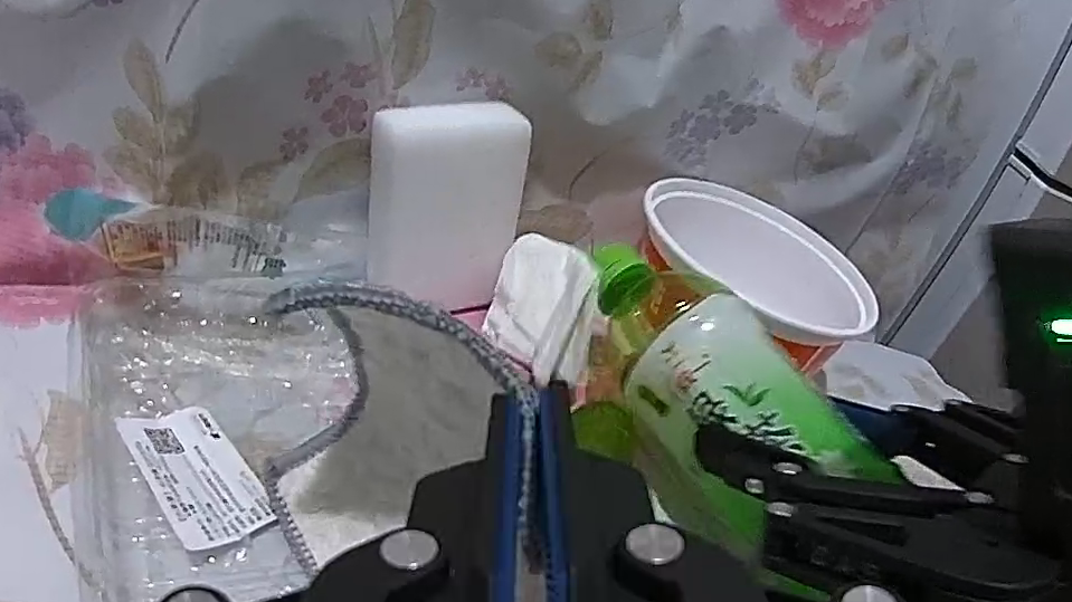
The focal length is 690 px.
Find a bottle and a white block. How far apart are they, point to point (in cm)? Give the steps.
Bottle: at (693, 354), depth: about 25.6 cm
White block: at (445, 188), depth: about 31.0 cm
Difference in the image plane: about 12.1 cm
Depth difference = 31.0 - 25.6 = 5.4 cm
Total distance = sqrt(difference in the image plane^2 + depth difference^2) = sqrt(12.1^2 + 5.4^2) = 13.3 cm
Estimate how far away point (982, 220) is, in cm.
56.0
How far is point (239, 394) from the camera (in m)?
0.256
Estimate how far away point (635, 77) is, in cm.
34.8
